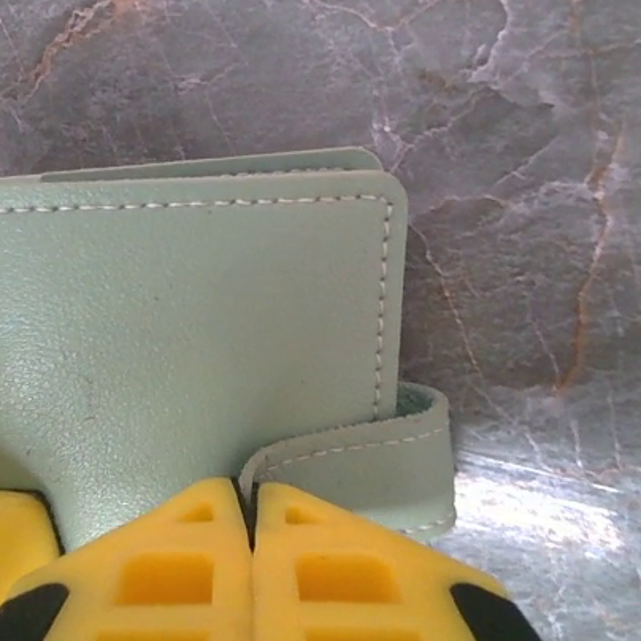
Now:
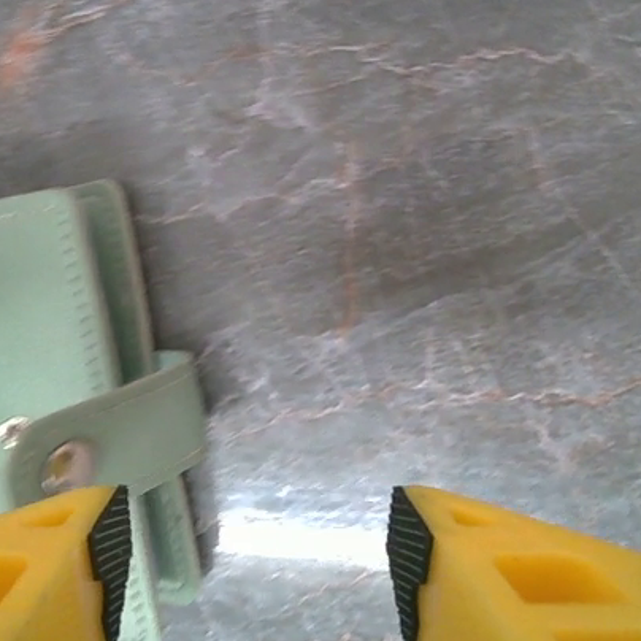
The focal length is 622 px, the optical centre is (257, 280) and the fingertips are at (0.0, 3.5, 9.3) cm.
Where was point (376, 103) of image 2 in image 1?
out of view
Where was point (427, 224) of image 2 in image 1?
out of view
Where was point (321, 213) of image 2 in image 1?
[556, 229]
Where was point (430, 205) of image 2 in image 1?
out of view
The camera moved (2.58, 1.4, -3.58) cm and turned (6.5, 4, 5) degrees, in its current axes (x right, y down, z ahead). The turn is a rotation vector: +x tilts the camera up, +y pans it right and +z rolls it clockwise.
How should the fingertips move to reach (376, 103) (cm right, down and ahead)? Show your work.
Same point in image 1: out of view, so can't triangulate
Estimated depth ~ 13.0 cm
Right of the camera = (x - centre x) * depth / focal length = (376 - 257) * 13.0 / 622 = 2.5 cm
Down from the camera = (y - centre y) * depth / focal length = (103 - 280) * 13.0 / 622 = -3.7 cm
From the fingertips = (right, down, depth) - fingertips = (2.5, -3.7, 13.0) - (0.0, 3.5, 9.3) = (2.5, -7.2, 3.7) cm
Between the fingers? no
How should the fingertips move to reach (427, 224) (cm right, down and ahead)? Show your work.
Same point in image 1: out of view, so can't triangulate
Estimated depth ~ 13.0 cm
Right of the camera = (x - centre x) * depth / focal length = (427 - 257) * 13.0 / 622 = 3.6 cm
Down from the camera = (y - centre y) * depth / focal length = (224 - 280) * 13.0 / 622 = -1.2 cm
From the fingertips = (right, down, depth) - fingertips = (3.6, -1.2, 13.0) - (0.0, 3.5, 9.3) = (3.6, -4.7, 3.7) cm
Between the fingers? no
